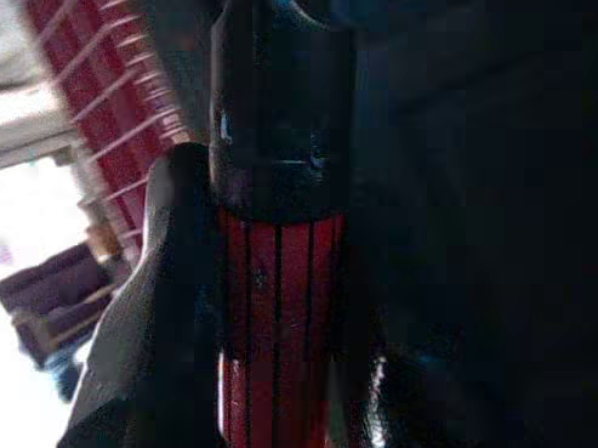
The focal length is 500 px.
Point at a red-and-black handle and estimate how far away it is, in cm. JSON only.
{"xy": [283, 64], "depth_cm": 6.5}
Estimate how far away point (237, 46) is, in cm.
6.7
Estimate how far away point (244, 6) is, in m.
0.065
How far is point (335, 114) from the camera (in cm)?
6.9
